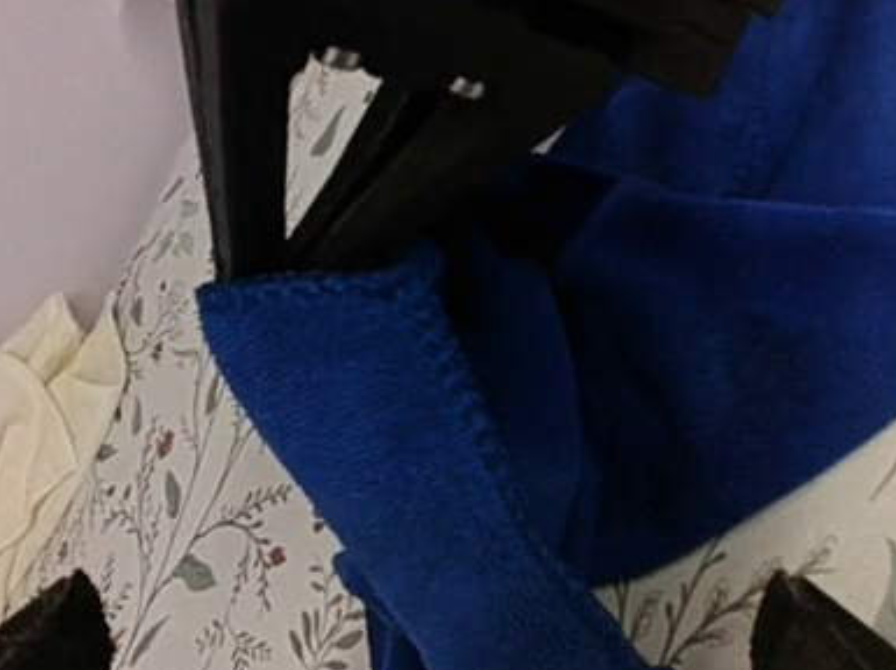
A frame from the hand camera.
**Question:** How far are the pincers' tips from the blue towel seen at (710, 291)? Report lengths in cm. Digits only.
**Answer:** 12.2

